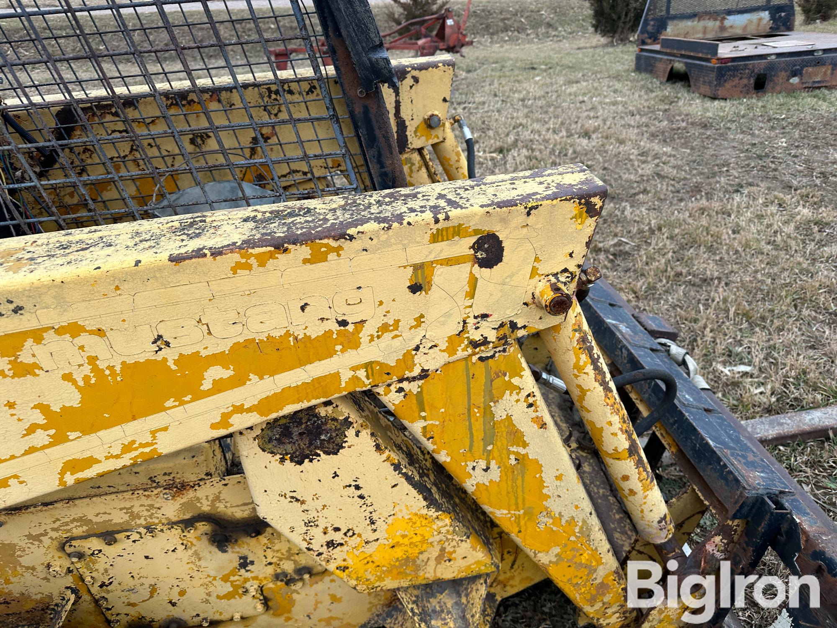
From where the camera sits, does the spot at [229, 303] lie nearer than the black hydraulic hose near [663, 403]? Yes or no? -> Yes.
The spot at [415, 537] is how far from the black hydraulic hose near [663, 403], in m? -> About 0.570 m.
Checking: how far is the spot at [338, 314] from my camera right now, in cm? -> About 79.7 cm.
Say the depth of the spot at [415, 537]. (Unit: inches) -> About 39.7 in.
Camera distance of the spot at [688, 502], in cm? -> About 133.6 cm.
